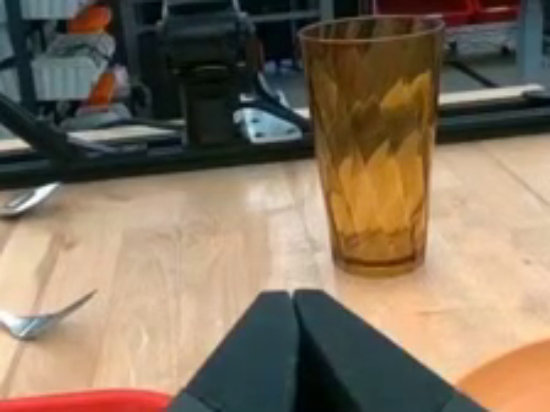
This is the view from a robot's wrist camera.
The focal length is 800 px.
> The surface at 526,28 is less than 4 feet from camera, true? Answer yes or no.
No
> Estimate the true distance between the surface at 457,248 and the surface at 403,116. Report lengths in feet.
0.4 feet
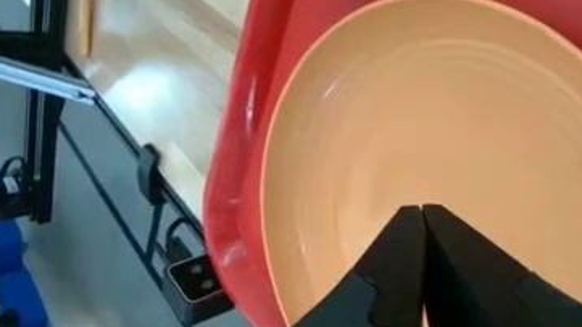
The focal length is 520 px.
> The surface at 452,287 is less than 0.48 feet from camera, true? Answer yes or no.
Yes
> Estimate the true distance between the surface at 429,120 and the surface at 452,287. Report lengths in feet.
0.7 feet
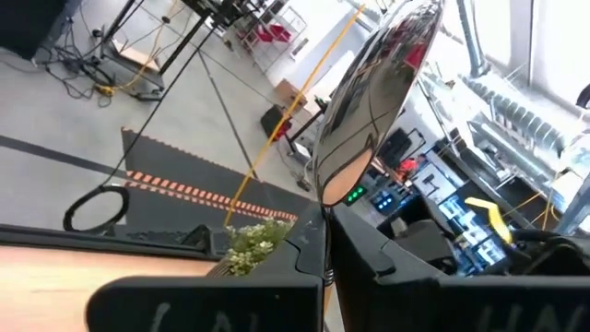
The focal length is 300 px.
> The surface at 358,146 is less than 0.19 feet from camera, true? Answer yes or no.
No
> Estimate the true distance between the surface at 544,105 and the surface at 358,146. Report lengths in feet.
14.4 feet
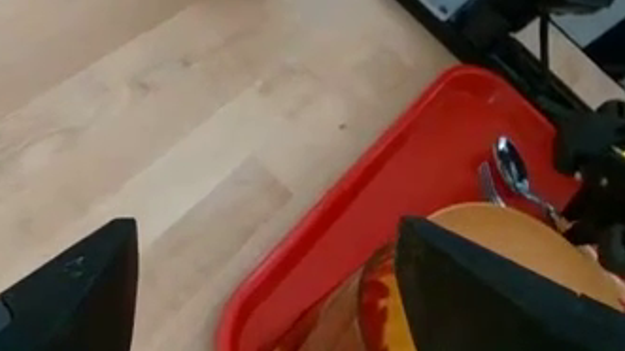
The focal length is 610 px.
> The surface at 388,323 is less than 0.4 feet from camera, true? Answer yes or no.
No
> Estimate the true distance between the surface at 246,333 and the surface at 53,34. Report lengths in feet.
0.9 feet
